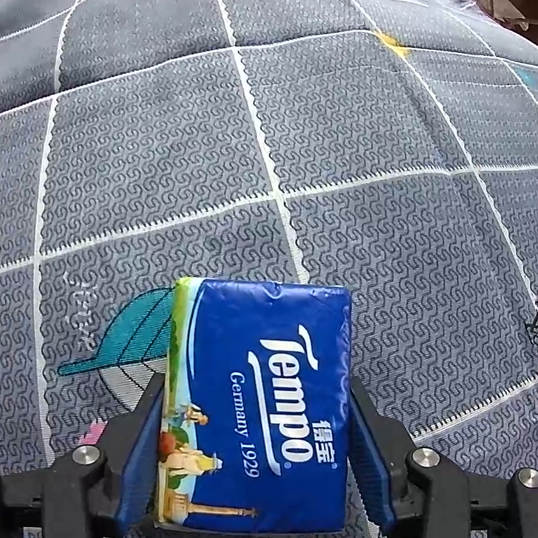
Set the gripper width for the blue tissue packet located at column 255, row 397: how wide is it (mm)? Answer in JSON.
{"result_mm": 48}
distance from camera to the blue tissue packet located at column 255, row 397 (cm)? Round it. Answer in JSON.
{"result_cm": 9}
